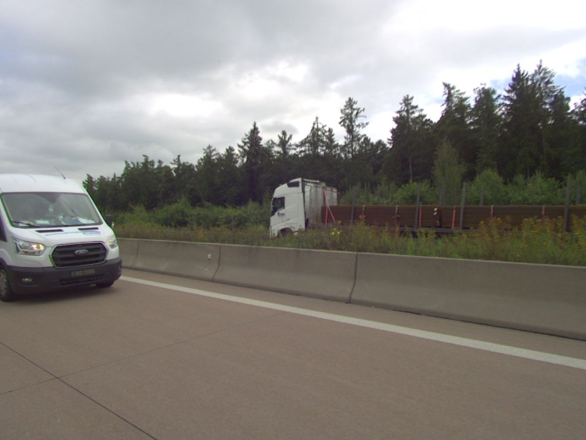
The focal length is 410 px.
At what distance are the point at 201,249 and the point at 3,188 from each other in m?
6.35

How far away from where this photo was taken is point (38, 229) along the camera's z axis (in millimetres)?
10516

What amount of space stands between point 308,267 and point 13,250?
24.0 feet

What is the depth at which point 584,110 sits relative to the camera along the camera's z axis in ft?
206

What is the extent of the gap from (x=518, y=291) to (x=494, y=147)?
6935 cm

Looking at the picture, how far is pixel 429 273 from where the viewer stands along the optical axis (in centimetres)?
629

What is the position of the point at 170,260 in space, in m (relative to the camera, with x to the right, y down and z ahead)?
(-3.08, 0.99, 10.35)

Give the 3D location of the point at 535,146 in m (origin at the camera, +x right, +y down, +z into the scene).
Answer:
(37.12, -10.99, 65.11)

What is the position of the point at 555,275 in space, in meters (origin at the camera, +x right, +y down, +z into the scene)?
(3.26, 0.67, 5.35)

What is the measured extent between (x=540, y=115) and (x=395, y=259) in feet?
239

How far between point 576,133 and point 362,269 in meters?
70.0

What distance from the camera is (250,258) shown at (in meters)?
8.67

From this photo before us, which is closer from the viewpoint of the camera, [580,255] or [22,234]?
[580,255]

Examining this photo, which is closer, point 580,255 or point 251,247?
point 580,255

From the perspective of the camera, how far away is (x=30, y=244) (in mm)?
9946

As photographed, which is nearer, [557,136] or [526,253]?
[526,253]

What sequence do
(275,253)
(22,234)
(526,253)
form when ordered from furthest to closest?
1. (22,234)
2. (275,253)
3. (526,253)

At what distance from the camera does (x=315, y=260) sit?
25.0 feet

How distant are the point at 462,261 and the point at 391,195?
13.1 metres

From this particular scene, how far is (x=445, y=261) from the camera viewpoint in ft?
20.3

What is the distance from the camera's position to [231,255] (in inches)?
356

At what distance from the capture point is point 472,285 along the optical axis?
19.3 ft

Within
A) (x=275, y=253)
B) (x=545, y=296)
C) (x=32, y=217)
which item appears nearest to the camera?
(x=545, y=296)
